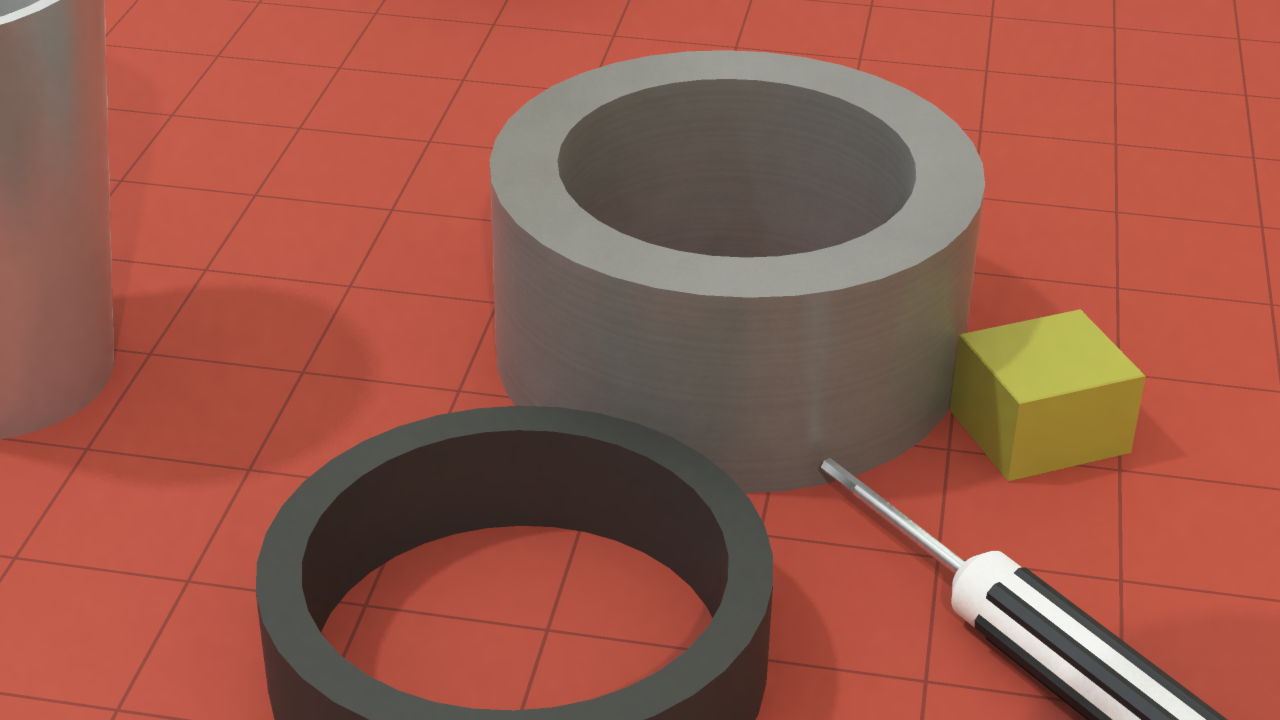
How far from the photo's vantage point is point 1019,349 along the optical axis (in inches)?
16.94

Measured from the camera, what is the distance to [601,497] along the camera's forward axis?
0.405 m

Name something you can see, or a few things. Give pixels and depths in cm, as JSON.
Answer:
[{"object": "block", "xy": [1046, 394], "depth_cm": 41.7}]

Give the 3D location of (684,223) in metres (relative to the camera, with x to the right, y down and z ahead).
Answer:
(0.011, -0.032, 0.489)

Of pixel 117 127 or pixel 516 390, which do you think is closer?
pixel 516 390

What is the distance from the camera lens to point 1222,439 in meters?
0.440

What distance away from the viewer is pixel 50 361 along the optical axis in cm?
42.8

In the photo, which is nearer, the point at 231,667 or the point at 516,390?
the point at 231,667

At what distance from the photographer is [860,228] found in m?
0.473

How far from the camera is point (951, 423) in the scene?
1.454 feet

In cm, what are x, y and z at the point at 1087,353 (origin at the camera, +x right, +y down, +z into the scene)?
(9.3, -0.1, 42.9)

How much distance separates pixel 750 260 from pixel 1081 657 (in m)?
0.100

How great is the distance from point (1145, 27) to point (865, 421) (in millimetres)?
236

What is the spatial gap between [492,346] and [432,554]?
7.2cm

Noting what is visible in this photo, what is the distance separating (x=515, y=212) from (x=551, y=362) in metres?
0.032

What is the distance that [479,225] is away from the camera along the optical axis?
1.664 feet

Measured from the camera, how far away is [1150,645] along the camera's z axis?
15.24 inches
